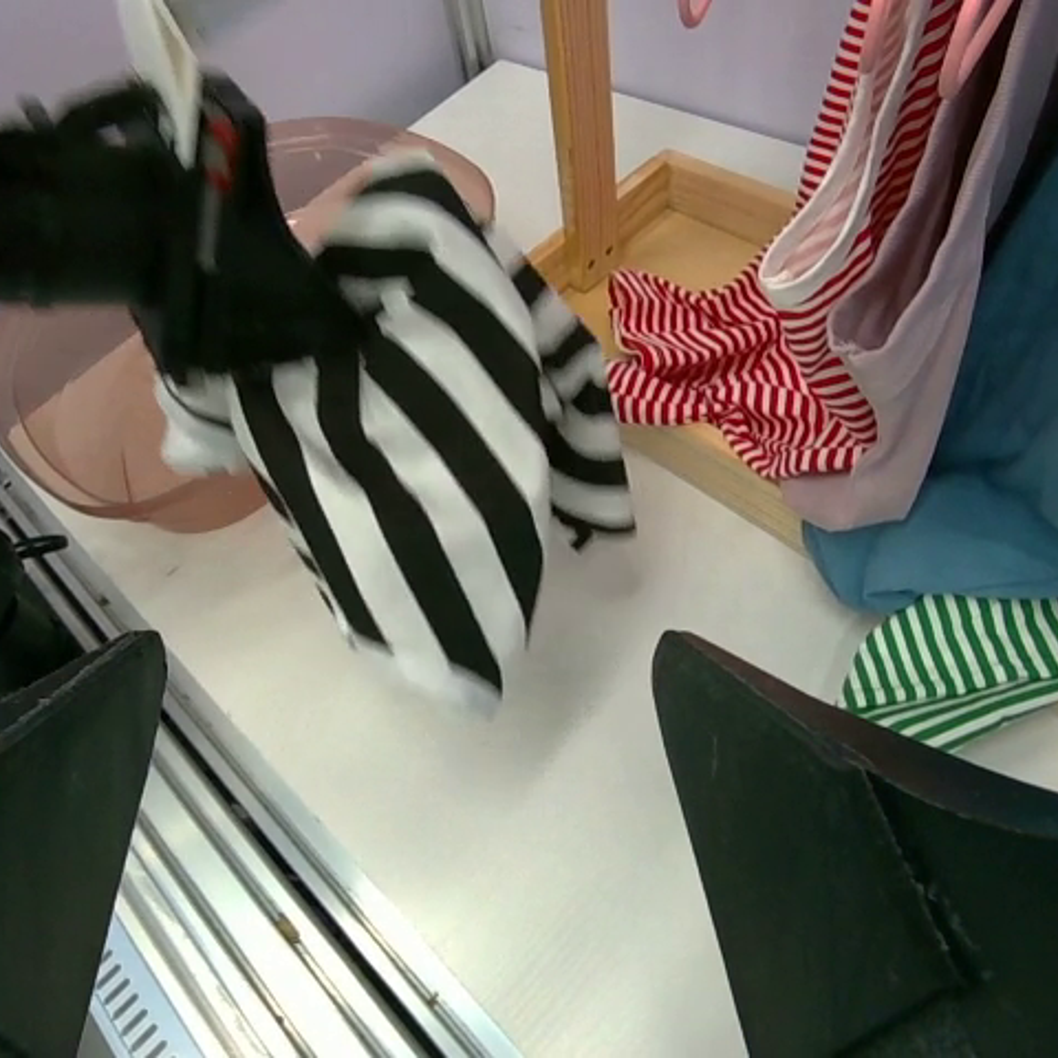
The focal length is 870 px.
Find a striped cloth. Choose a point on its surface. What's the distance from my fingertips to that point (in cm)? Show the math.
Where the fingertips would meet: at (406, 651), depth ~ 14.9 cm
Striped cloth: at (415, 461), depth ~ 35.0 cm
Ahead = object depth - fingertip depth = 35.0 - 14.9 = 20.1 cm
Right of the fingertips ~ 0.1 cm
Down from the fingertips ~ -5.0 cm
Distance = sqrt(ahead**2 + right**2 + down**2) = sqrt(20.1**2 + 0.1**2 + (-5.0)**2) = 20.7 cm
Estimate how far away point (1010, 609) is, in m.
0.44
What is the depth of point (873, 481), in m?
0.42
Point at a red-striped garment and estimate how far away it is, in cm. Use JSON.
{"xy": [743, 364], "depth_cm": 60.6}
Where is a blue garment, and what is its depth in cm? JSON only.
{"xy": [1012, 512], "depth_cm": 43.9}
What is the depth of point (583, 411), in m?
0.42
